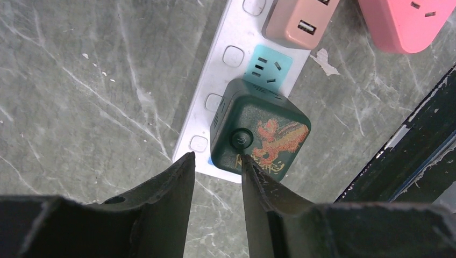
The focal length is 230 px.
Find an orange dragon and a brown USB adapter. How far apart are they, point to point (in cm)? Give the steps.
Orange dragon: pixel (282, 141), depth ≈ 15.6 cm
Brown USB adapter: pixel (297, 22), depth ≈ 13.9 cm
Offset in the image plane ≈ 7.2 cm
Depth offset = 15.6 − 13.9 = 1.7 cm
Total distance = √(offset in the image plane² + depth offset²) = √(7.2² + 1.7²) = 7.4 cm
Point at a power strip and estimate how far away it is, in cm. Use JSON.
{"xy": [238, 37], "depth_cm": 18.3}
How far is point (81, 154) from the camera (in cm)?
24.5
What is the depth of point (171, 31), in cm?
20.5
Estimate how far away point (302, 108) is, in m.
0.244
